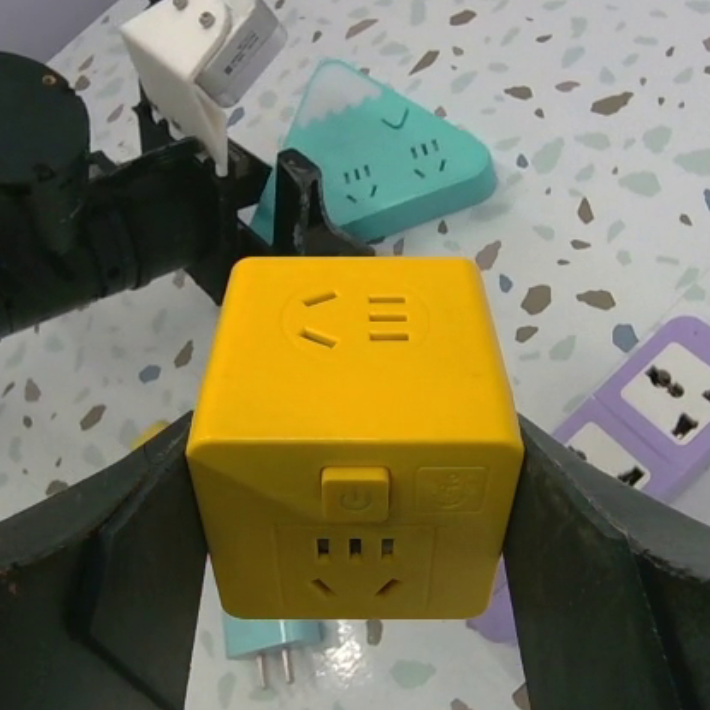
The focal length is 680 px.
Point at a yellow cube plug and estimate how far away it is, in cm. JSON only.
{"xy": [355, 454], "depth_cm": 11.4}
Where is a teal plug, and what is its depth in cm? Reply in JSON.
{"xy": [401, 168], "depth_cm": 38.7}
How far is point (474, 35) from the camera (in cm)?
46.4
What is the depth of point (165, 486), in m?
0.106
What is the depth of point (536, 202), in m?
0.387
